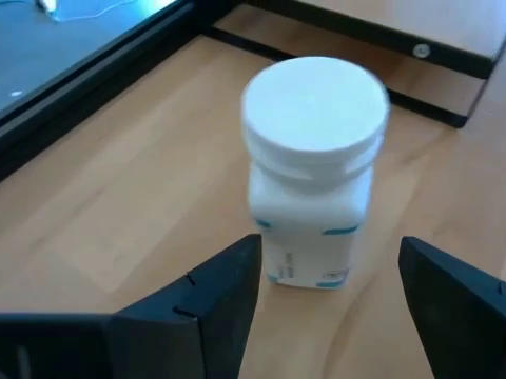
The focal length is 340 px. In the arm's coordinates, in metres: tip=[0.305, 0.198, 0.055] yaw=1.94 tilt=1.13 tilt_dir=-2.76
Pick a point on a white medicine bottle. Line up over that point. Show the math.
White medicine bottle: at (314, 167)
Spot straight below the gripper: (332, 251)
Gap right in the image ≈ -0.005 m
Gap up in the image ≈ 0.000 m
Image right, in the arm's axes = (cos(yaw), sin(yaw)) = (cos(1.94), sin(1.94)) = (-0.361, 0.933)
Image up, in the arm's axes = (-sin(yaw), cos(yaw)) = (-0.933, -0.361)
Move = gap right * image right + gap up * image up = -0.005 * (-0.361, 0.933) + 0.000 * (-0.933, -0.361) = (0.002, -0.005) m
Target = tip + move = (0.305, 0.198) + (0.002, -0.005) = (0.307, 0.193) m
Length of the move = sqrt(0.002^2 + (-0.005)^2) = 0.005 m
Already lined up (within 0.02 m)? 0.005 < 0.02, so yes
